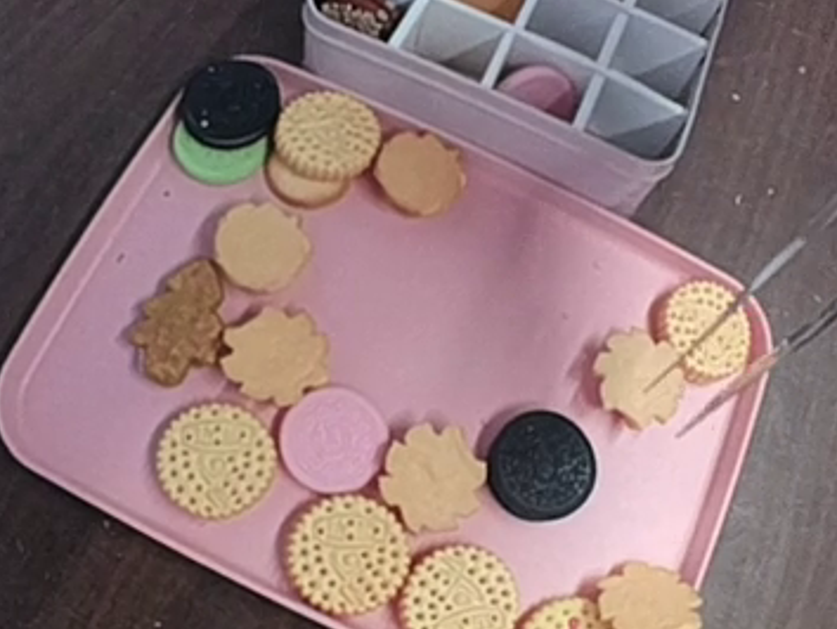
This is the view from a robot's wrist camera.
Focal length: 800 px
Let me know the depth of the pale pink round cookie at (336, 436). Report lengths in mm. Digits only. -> 322
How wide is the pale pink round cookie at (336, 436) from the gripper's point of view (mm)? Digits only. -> 43
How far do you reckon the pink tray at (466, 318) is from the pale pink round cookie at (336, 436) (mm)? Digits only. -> 78
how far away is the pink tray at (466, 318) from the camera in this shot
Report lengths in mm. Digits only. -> 346
